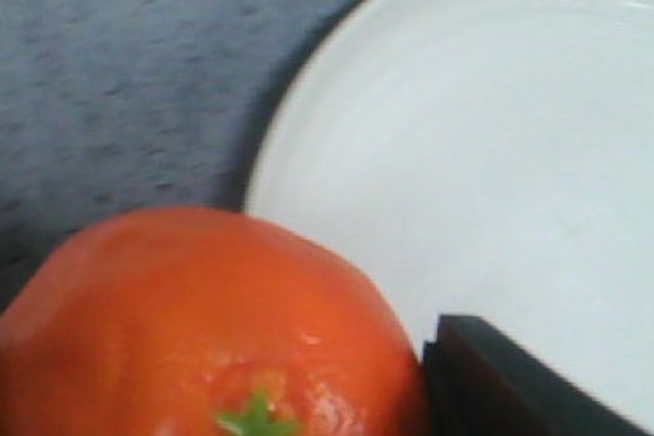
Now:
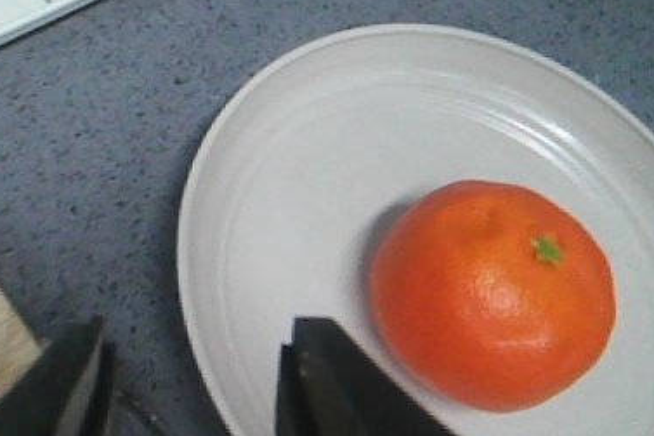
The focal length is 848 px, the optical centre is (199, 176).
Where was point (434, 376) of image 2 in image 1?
hidden
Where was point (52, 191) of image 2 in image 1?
[83, 175]
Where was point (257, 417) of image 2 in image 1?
out of view
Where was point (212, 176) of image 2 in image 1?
[298, 159]
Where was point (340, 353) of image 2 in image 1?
on the gripper
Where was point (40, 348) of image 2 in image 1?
hidden
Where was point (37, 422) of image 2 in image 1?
on the gripper
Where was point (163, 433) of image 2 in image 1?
out of view
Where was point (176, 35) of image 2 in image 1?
out of view
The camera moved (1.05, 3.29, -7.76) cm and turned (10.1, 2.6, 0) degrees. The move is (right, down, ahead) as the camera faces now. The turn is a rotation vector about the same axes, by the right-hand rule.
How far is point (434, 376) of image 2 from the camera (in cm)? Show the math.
Same point in image 1: hidden, so can't triangulate
Depth by eye ≈ 26.2 cm
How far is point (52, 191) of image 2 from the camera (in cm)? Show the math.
Same point in image 1: (83, 175)
Lens distortion: small
With the camera's turn undone = (83, 175) rotated by (-10.1, -2.6, 0) degrees = (41, 327)
Disparity in y = 327 - 191 = 136 px
Pixels from centre = 327 - 176 = 151 px
Depth = (focal length * move down - pixels from centre * move ahead) / disparity = (848 * 3.29 - 151 * (-7.76)) / 136 = (2789.92 - (-1171.76)) / 136 = 3961.68 / 136 = 29.1 cm
